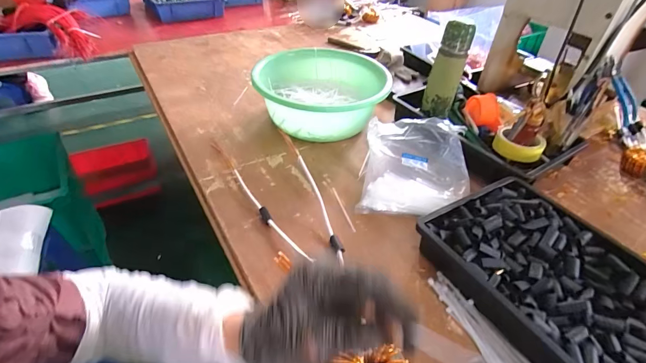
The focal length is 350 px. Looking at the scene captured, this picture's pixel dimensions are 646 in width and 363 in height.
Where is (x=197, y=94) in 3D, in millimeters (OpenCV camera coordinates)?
(-338, -236, 941)

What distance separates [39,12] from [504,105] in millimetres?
1375

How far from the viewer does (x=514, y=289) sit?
471 mm

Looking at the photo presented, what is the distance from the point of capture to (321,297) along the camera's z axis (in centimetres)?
22.8

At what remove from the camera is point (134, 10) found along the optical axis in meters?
1.553

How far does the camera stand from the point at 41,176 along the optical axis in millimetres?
1272

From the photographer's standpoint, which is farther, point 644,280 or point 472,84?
point 472,84

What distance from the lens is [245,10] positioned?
1.580 metres

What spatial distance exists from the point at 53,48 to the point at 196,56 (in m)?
0.431

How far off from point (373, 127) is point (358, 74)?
0.227 m

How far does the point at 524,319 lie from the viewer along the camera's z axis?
429mm

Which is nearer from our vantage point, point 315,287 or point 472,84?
point 315,287

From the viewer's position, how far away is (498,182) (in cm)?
61.8

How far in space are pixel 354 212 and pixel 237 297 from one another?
0.355m

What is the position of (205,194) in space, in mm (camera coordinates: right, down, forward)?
(-218, 25, 645)

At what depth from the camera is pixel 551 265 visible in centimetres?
50.5

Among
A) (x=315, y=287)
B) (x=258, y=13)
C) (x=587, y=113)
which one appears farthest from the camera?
(x=258, y=13)

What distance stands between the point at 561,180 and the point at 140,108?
228.6 centimetres

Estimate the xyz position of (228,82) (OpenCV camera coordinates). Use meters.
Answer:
(-0.272, -0.286, 1.002)

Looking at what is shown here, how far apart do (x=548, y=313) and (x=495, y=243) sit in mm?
110

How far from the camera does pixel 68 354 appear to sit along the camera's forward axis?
0.299 m

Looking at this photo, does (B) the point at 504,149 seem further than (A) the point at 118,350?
Yes

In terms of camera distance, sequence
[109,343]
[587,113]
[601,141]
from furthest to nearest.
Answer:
[601,141] > [587,113] > [109,343]
